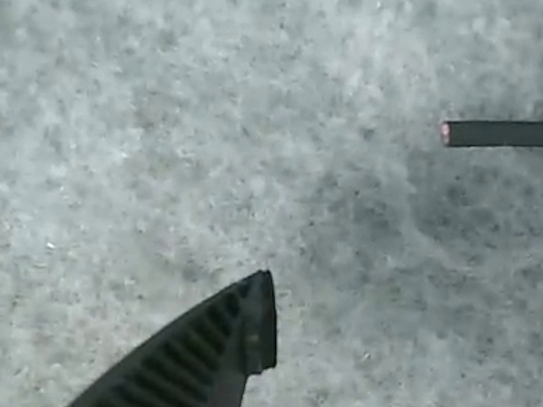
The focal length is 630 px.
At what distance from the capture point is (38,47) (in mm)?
140

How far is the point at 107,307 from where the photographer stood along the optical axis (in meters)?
0.147

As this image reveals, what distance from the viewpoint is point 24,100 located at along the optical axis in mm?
142

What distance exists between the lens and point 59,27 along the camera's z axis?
0.140 meters

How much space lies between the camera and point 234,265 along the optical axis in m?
0.143

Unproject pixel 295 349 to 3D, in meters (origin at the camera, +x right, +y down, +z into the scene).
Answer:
(0.005, 0.033, 0.145)

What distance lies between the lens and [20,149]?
0.144m

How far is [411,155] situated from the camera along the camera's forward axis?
13.7cm

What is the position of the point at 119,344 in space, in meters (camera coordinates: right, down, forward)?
(-0.034, 0.032, 0.148)

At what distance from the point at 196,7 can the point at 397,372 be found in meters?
0.092

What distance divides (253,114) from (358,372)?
0.063 metres

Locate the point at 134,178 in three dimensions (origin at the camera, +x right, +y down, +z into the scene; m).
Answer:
(-0.030, -0.006, 0.143)

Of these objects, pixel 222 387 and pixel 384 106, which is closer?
pixel 222 387

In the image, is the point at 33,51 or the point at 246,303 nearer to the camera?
the point at 246,303

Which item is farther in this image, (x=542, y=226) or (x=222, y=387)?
(x=542, y=226)

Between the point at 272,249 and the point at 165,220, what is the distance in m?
0.025

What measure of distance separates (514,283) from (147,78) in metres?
0.093

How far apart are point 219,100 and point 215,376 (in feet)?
0.204

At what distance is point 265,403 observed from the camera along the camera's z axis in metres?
0.147

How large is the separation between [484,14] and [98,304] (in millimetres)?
106

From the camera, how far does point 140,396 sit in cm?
9.5
